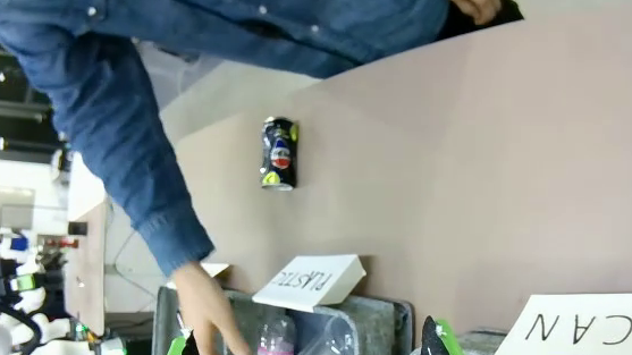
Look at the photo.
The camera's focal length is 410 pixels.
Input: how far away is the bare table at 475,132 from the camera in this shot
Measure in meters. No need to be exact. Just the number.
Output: 0.42
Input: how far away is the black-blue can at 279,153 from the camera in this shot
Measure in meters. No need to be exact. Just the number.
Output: 0.63
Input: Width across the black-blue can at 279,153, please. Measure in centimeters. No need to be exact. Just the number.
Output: 5
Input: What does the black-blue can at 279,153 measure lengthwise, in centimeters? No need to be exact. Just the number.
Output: 11
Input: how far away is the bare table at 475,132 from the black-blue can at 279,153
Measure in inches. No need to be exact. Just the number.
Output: 12
